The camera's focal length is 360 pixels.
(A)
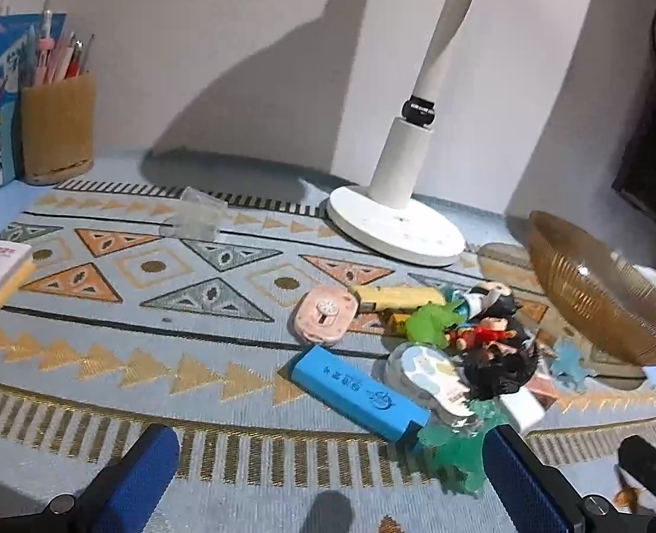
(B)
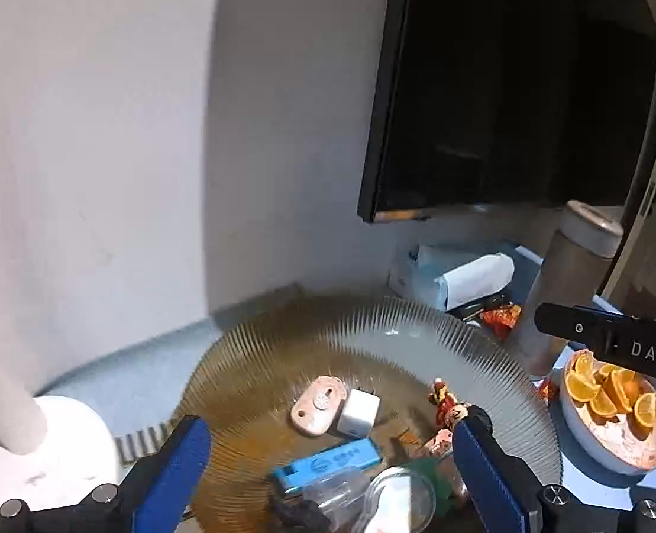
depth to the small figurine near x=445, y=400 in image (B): 27.8 centimeters.
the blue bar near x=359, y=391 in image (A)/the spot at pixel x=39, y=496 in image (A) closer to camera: The spot at pixel x=39, y=496 in image (A).
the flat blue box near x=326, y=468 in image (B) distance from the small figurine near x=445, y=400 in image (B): 11.7 centimeters.
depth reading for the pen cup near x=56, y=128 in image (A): 29.9 centimeters.
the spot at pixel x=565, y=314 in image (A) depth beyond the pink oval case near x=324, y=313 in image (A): 8.3 centimeters.
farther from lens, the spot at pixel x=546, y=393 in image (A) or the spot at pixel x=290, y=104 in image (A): The spot at pixel x=290, y=104 in image (A).
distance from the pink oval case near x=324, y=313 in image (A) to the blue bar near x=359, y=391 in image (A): 6.5 centimeters.
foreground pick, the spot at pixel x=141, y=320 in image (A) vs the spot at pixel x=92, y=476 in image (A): The spot at pixel x=92, y=476 in image (A).
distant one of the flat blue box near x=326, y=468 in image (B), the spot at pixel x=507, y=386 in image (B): The spot at pixel x=507, y=386 in image (B).
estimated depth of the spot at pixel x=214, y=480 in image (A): 12.9 centimeters.
